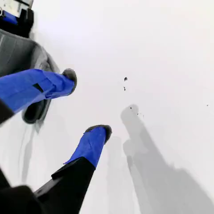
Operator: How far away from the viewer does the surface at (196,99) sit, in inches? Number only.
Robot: 4.2
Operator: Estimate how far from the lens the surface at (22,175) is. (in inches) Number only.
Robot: 13.2
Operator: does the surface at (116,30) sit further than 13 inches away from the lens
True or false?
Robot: false
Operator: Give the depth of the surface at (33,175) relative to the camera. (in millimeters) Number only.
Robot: 295
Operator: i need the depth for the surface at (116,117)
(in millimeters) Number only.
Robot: 163
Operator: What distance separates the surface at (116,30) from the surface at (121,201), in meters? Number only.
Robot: 0.145
